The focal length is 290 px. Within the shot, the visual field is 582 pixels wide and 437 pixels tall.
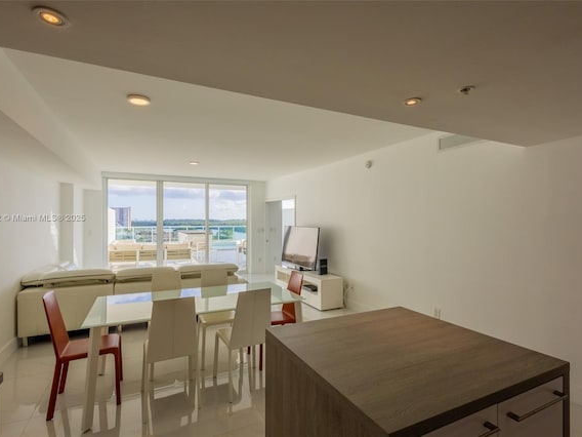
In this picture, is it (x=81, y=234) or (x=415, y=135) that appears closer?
(x=415, y=135)

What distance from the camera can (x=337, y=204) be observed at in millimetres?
5022

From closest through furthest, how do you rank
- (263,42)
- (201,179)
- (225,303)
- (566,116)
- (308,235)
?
(263,42), (566,116), (225,303), (308,235), (201,179)

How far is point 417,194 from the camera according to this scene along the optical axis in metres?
3.68

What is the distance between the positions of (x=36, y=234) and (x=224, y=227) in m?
4.05

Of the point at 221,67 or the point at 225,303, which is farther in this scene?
the point at 225,303

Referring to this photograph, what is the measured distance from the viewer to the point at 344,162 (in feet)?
16.0

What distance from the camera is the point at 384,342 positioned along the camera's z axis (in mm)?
1328

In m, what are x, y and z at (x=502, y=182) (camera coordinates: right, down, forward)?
(2.03, -0.35, 2.83)

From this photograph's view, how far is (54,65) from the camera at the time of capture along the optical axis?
1.81 meters

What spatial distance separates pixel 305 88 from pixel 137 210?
6230 millimetres

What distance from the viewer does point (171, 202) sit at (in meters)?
6.83

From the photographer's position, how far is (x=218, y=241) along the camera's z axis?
24.4 ft

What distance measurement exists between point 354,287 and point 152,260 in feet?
15.5

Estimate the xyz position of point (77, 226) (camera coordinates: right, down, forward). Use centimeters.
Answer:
(-418, 15, 546)

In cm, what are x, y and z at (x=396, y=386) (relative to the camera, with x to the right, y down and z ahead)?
(35, 56, 97)

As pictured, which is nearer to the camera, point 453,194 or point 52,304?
point 52,304

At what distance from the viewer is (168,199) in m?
6.79

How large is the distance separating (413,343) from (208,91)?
2192 millimetres

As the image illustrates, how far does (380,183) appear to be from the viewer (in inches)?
165

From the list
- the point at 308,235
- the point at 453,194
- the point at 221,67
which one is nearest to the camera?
the point at 221,67

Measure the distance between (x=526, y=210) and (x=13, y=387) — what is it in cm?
477

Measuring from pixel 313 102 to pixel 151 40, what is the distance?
92 cm
